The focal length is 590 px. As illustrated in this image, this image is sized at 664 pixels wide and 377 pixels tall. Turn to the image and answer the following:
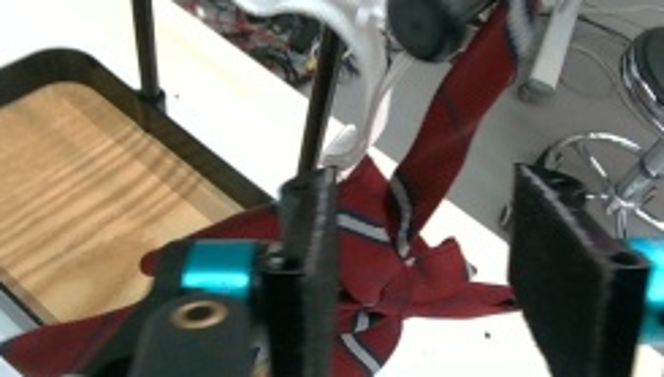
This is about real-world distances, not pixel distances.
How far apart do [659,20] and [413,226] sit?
200.7 cm

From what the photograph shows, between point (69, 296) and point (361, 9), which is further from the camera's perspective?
point (69, 296)

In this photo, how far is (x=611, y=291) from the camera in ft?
0.237

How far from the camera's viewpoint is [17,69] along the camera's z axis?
0.271 meters

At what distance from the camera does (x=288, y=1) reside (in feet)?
0.395

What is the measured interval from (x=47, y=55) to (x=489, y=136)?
1201 millimetres

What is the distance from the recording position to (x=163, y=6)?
15.26 inches

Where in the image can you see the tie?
[456,101]

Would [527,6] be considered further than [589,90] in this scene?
No

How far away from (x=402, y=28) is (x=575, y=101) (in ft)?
5.211

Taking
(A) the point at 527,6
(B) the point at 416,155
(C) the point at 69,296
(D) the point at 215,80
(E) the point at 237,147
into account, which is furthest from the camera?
(D) the point at 215,80

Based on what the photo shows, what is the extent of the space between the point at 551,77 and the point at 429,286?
4.554ft

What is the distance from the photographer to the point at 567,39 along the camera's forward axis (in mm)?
1521

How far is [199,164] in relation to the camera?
0.273 m

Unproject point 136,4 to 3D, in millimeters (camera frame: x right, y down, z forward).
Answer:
(-74, -70, 229)

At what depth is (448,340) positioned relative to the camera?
10.27 inches

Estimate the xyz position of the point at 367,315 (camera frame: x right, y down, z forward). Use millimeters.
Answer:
(11, 38, 176)

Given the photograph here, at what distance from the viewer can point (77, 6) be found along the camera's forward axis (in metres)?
0.350
